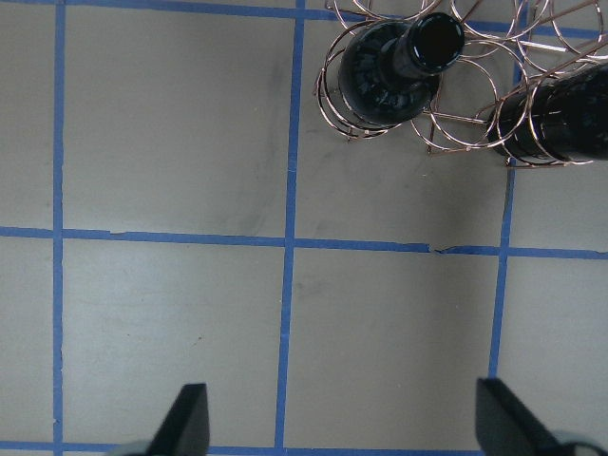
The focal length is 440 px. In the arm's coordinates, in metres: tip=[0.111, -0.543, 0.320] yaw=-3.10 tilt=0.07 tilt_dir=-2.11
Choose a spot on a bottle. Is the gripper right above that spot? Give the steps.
Bottle: pixel (393, 61)
Where the gripper would land: (307, 271)
Gap right in the image ≈ 0.044 m
Gap up in the image ≈ 0.151 m
Image right, in the arm's axes = (cos(yaw), sin(yaw)) = (cos(-3.10), sin(-3.10)) = (-0.999, -0.042)
Image up, in the arm's axes = (-sin(yaw), cos(yaw)) = (0.042, -0.999)
Move = gap right * image right + gap up * image up = 0.044 * (-0.999, -0.042) + 0.151 * (0.042, -0.999) = (-0.038, -0.153) m
Goal = tip + move = (0.111, -0.543) + (-0.038, -0.153) = (0.073, -0.696) m
Distance to move = sqrt((-0.038)^2 + (-0.153)^2) = 0.158 m
Lined up (within 0.02 m)? 0.158 >= 0.02, so no
